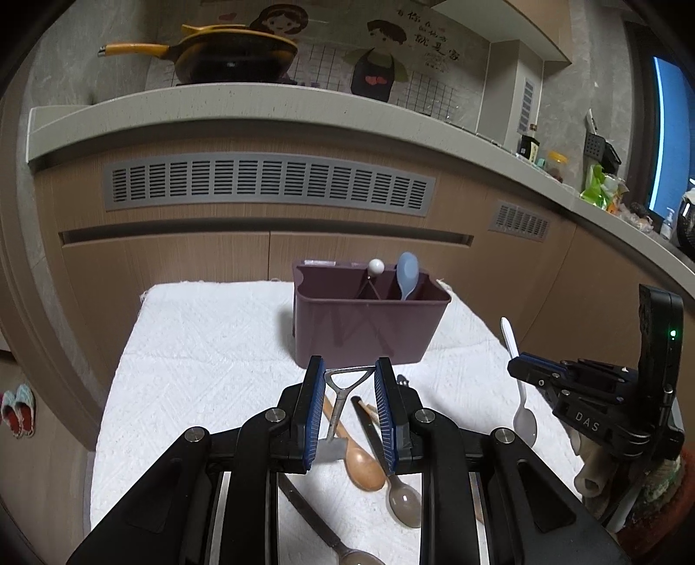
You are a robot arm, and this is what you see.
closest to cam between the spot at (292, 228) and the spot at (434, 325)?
spot at (434, 325)
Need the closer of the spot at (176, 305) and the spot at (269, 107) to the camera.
spot at (269, 107)
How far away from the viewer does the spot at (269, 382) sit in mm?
291
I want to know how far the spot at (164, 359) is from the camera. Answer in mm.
274
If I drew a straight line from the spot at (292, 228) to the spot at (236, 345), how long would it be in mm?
222
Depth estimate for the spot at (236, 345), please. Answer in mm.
329
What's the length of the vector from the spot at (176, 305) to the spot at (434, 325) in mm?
387
